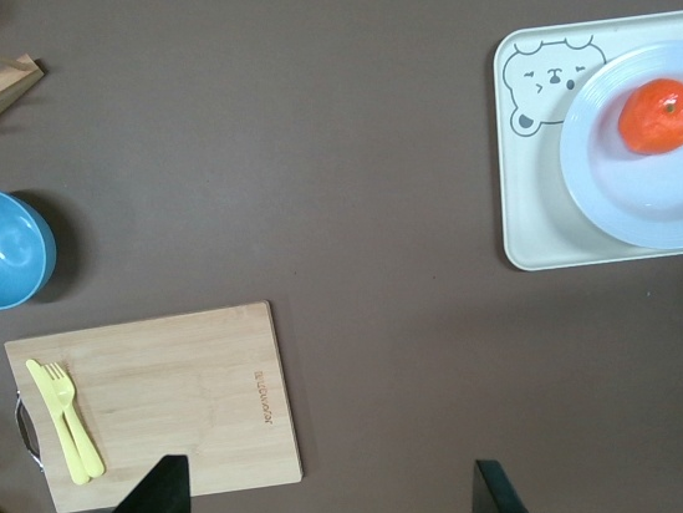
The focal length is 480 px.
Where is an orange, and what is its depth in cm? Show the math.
Location: (661, 115)
Edge pixels: (659, 79), (659, 152)
Apparent span = 152 - 79 = 73 px
Real span ~ 7.7 cm
Depth = focal length * real span / apparent span = 480 * 7.7 / 73 = 50.6 cm
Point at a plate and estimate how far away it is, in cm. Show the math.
Location: (679, 198)
Edge pixels: (658, 44), (658, 248)
Apparent span = 248 - 44 = 204 px
Real span ~ 22.8 cm
Depth = focal length * real span / apparent span = 480 * 22.8 / 204 = 53.6 cm
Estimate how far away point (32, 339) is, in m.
0.59
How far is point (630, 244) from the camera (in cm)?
57.5
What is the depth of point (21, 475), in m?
0.63
